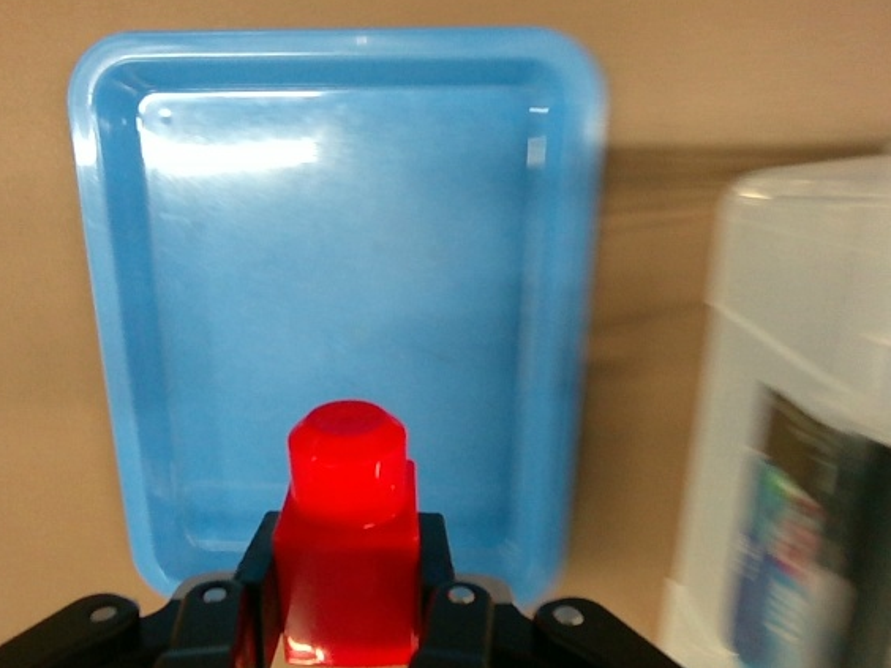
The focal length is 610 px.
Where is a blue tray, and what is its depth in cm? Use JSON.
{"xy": [330, 215], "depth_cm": 33.6}
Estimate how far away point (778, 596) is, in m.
0.239
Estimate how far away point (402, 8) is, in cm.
30.5
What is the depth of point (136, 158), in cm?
32.8
